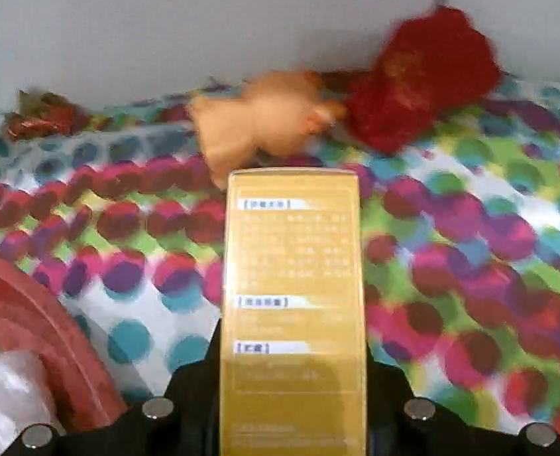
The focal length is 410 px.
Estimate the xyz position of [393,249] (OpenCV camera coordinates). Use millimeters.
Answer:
(54, 11, 189)

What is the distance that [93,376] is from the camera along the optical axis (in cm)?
13.8

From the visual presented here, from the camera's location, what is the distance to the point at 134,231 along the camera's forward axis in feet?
0.719

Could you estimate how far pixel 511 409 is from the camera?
0.138 metres

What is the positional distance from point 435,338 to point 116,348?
149 mm

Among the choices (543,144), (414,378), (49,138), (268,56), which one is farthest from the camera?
(49,138)

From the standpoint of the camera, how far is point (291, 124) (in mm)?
201

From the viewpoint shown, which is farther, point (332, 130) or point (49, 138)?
point (49, 138)

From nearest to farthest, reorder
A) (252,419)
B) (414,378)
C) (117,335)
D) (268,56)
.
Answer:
1. (252,419)
2. (414,378)
3. (117,335)
4. (268,56)

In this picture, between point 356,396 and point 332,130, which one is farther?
point 332,130

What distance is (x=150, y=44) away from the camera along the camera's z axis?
0.818 feet

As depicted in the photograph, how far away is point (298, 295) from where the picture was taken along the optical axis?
0.263 ft

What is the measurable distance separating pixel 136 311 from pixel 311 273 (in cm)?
13.9

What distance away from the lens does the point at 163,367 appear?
6.89 inches

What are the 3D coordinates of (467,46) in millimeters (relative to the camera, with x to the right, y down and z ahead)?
(106, -103, 197)

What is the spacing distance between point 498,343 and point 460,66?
14.7 cm

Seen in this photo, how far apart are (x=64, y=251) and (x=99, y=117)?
12.0 centimetres

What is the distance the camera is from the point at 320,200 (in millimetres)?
88

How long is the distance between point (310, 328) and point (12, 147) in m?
0.327

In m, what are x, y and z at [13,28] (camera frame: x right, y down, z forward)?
(-0.200, -0.148, 0.229)

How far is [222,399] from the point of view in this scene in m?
0.076

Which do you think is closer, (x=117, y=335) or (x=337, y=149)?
(x=117, y=335)

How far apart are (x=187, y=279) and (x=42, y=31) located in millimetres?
213
